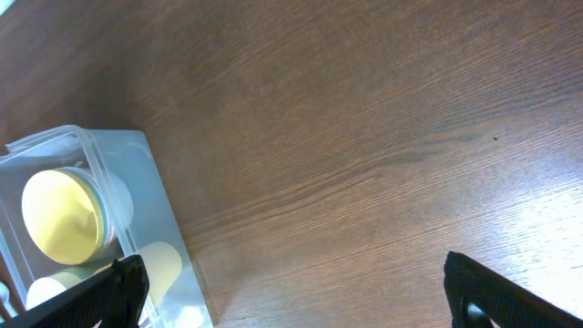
Work out how far the point at [487, 225] is from the camera's viewpoint. (in centimeters) Answer in a sentence.
Answer: It's about 29.0 cm away.
Estimate how far from the lens the point at [484, 161] is. (in centimeters) Tell me briefly.
Answer: 28.2 cm from the camera.
Camera-to-point at [454, 163] range (centimeters)? Tell me briefly.
Answer: Close to 28.9 cm.
Find the distance between the point at [70, 180] and the point at [432, 298]. (in centimeters) Answer in a sentence.
Answer: It comes to 42.7 cm.
What's the depth to the point at [372, 236] (centimeters)? Answer in a sentence.
Answer: It's 32.4 cm away.
Find out if the point at [432, 298] is farther than 50 cm from the camera
Yes or no?
Answer: No.
What's the depth to the point at [352, 184] (centimeters)? Tell me briefly.
Answer: Depth: 32.1 cm.
